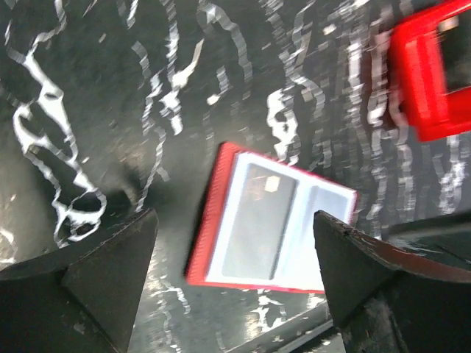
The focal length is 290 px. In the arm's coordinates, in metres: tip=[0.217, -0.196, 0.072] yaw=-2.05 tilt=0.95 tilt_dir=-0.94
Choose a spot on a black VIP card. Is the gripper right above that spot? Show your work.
Black VIP card: pixel (262, 215)
Where the gripper would land: (188, 202)
Offset right in the image ≈ 0.056 m
Offset up in the image ≈ -0.012 m
Image right, in the arm's axes = (cos(yaw), sin(yaw)) = (cos(-2.05), sin(-2.05)) = (-0.461, -0.887)
Image up, in the arm's axes = (-sin(yaw), cos(yaw)) = (0.887, -0.461)
Move = offset right × image right + offset up × image up = 0.056 × (-0.461, -0.887) + (-0.012) × (0.887, -0.461) = (-0.036, -0.044) m
Target = tip + move = (0.217, -0.196) + (-0.036, -0.044) = (0.181, -0.240) m
Distance to move = √((-0.036)² + (-0.044)²) = 0.057 m
Lined up (within 0.02 m)? 0.057 ≥ 0.02, so no
